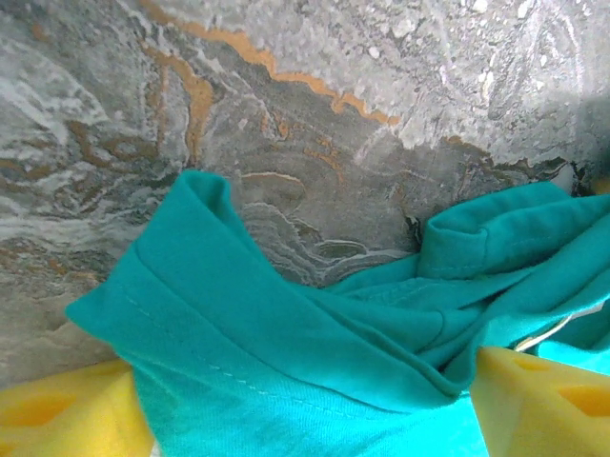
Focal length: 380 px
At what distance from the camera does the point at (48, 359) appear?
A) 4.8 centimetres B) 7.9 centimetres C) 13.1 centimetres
B)
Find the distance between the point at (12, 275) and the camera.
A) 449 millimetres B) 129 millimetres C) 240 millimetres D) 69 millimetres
D)
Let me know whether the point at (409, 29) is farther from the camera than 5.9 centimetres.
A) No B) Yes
B)
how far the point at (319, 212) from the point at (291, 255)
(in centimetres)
1.3 centimetres
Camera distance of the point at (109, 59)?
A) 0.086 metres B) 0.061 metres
B)
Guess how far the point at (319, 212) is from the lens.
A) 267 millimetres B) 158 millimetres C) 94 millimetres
C)
